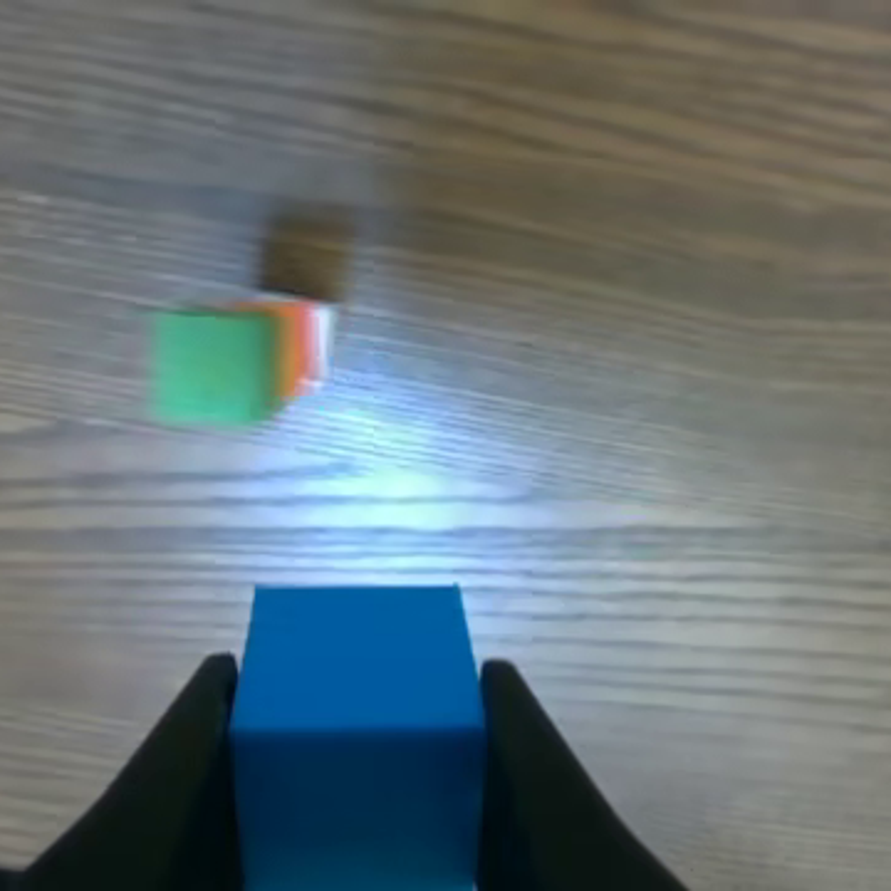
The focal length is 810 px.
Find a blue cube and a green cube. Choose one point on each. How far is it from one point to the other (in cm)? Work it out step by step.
Blue cube: at (360, 706), depth ≈ 8.0 cm
Green cube: at (216, 372), depth ≈ 19.4 cm
Gap across the image ≈ 5.7 cm
Depth gap = 19.4 − 8.0 = 11.4 cm
Distance = √(gap across the image² + depth gap²) = √(5.7² + 11.4²) = 12.7 cm
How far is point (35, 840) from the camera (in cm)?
34.8
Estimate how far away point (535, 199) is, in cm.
27.3
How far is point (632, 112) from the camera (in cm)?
26.6
